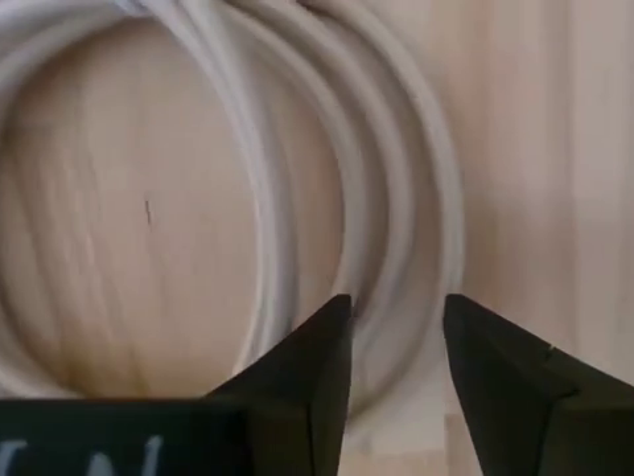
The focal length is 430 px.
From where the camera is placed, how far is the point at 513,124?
9.8 cm

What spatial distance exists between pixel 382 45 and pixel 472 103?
0.99 inches

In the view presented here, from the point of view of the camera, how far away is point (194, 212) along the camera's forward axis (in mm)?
113

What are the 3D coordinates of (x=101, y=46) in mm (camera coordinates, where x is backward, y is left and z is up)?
(-108, 51, 46)

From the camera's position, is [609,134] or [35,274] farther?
[35,274]

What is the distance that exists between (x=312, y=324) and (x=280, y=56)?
60mm

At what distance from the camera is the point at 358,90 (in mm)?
96

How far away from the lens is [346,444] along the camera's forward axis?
124mm

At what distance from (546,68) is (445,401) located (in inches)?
3.52

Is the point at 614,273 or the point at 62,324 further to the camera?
the point at 62,324

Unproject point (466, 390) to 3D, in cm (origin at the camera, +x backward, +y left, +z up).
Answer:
(-8.7, -3.2, -3.2)

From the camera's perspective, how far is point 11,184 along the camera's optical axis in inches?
4.72

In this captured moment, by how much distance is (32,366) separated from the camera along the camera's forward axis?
0.13 metres

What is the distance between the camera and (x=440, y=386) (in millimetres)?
114

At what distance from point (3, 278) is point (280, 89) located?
0.09m

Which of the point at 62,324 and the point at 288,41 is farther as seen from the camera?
the point at 62,324

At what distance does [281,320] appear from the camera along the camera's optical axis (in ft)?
0.35

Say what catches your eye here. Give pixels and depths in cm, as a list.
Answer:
- far-edge coil (222,185): 11.0 cm
